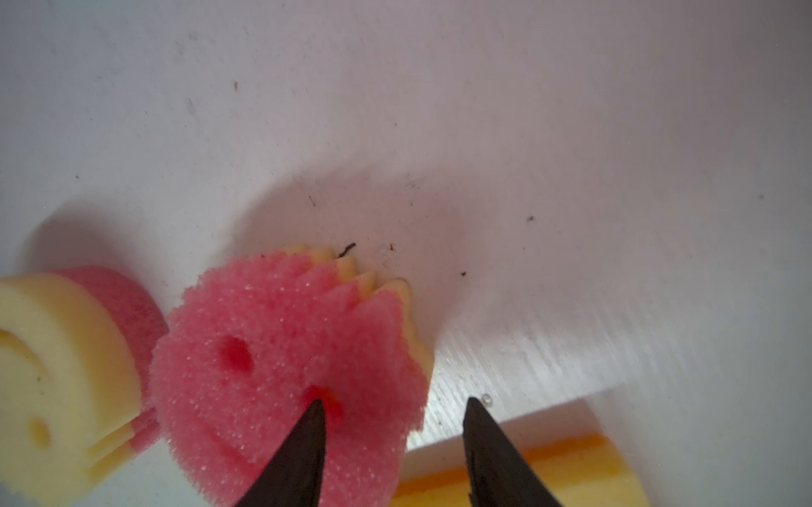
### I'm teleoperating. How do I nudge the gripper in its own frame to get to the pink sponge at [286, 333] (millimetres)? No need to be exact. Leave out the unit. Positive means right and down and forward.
[-32, -25, +9]

